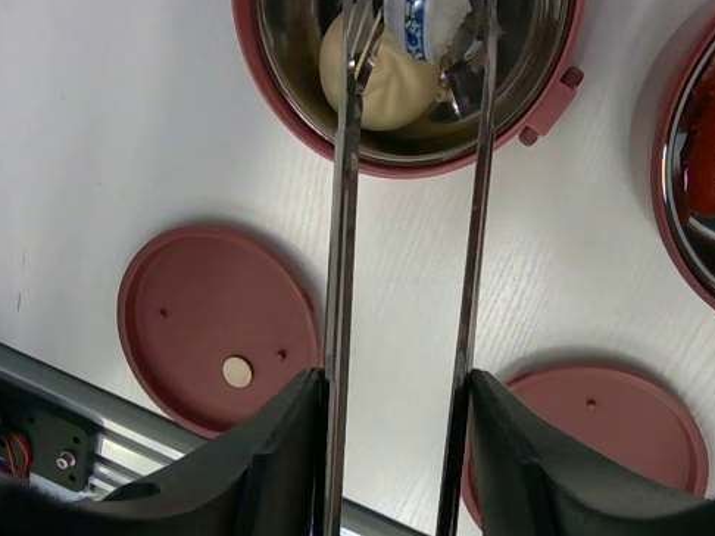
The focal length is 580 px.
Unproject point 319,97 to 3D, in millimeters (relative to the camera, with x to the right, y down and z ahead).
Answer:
(-18, -81, 285)

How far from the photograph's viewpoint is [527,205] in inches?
11.99

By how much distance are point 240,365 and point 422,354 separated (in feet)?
0.396

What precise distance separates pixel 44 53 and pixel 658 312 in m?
0.384

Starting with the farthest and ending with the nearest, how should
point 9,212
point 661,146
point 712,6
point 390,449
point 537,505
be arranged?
point 9,212 > point 390,449 > point 712,6 > point 661,146 > point 537,505

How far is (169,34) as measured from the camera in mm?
336

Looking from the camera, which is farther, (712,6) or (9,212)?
(9,212)

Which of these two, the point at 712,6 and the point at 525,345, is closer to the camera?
the point at 712,6

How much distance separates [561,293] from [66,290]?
1.088 feet

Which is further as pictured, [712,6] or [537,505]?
[712,6]

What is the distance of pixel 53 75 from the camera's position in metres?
0.366

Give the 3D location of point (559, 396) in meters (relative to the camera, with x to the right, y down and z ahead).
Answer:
(0.118, 0.075, 0.325)

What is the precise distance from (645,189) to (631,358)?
9.6cm

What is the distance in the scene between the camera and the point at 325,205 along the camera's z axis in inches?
13.34

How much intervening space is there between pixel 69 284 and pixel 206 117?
6.49 inches

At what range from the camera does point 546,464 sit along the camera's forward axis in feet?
0.265

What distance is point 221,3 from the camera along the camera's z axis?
32.2 cm

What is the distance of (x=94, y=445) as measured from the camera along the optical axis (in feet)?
1.495

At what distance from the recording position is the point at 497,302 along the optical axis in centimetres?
32.5

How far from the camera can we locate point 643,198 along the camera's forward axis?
286 millimetres

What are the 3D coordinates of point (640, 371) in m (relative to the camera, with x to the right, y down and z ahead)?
(0.161, 0.059, 0.312)

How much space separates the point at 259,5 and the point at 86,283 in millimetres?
242

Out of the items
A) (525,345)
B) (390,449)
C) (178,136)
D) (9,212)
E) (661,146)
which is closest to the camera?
(661,146)
